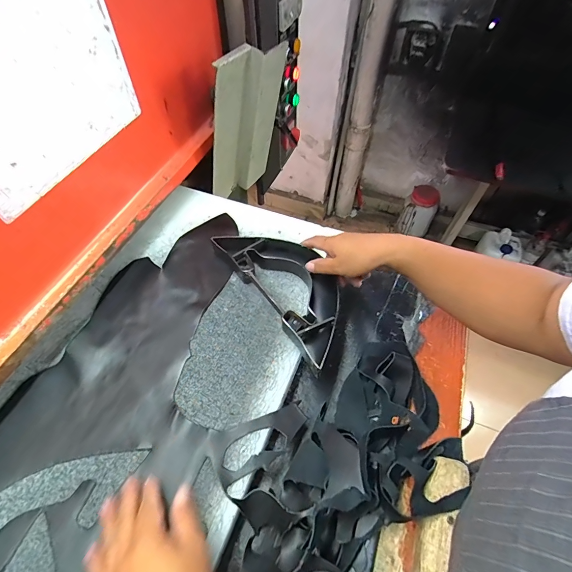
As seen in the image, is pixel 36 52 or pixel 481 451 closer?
pixel 36 52

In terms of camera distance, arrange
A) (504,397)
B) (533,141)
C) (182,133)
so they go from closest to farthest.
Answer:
(182,133) → (533,141) → (504,397)

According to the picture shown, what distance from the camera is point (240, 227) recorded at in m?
0.609

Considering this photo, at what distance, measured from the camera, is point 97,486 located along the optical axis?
37.2 cm

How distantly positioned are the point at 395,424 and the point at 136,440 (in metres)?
0.301

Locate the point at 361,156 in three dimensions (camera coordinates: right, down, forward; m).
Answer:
(0.393, -0.677, 1.795)

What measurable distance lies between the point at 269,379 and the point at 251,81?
0.487m

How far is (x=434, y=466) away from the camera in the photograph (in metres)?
0.383

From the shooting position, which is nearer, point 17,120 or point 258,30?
point 17,120

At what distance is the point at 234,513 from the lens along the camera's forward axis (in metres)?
0.361

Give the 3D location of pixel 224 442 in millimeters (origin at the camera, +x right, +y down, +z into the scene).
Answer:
(-72, 182, 399)

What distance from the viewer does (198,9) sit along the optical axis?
20.92 inches

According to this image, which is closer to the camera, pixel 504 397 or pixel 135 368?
pixel 135 368

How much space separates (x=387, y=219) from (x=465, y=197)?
47.3cm

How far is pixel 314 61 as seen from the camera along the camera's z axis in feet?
4.448

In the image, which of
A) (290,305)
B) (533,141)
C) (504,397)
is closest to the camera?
(290,305)

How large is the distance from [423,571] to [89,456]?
0.368 m

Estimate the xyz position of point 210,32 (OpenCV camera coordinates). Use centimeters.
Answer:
(-12.7, -42.5, 57.5)

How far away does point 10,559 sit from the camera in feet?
1.091

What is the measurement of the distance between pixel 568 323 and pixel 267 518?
0.362 meters

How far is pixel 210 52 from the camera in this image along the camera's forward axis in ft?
1.926

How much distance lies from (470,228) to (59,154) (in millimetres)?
1894

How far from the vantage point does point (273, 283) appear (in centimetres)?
53.4
